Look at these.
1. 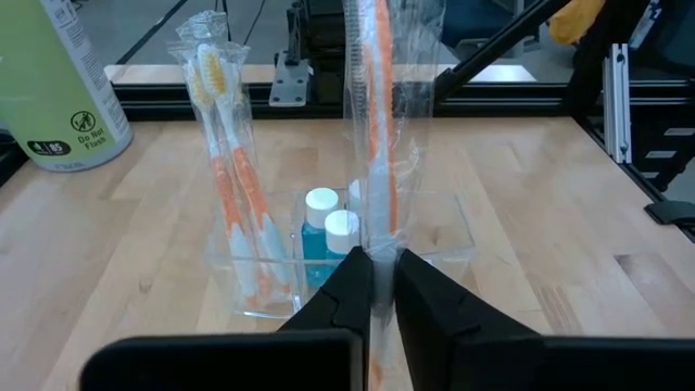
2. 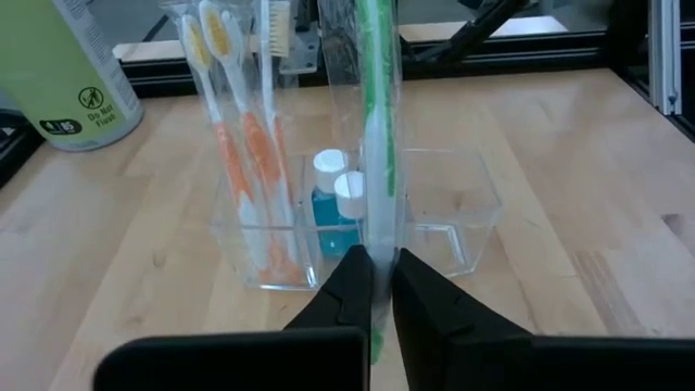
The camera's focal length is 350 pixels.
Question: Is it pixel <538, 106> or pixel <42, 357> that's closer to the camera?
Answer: pixel <42, 357>

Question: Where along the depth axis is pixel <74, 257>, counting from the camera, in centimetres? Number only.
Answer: 30.0

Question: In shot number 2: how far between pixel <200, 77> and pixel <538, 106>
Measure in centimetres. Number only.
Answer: 37.1

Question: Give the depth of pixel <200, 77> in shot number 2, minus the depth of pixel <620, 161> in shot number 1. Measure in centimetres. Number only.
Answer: -21.7

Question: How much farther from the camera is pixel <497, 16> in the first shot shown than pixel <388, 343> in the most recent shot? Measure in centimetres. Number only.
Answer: 145.5

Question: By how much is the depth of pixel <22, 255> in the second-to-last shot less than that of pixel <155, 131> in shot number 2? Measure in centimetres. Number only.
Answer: 10.2

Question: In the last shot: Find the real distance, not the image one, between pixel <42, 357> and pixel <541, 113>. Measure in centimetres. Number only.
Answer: 50.9

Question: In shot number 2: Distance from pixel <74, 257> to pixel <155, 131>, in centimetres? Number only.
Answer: 17.7

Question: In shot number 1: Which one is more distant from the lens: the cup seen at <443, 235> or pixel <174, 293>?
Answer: cup seen at <443, 235>

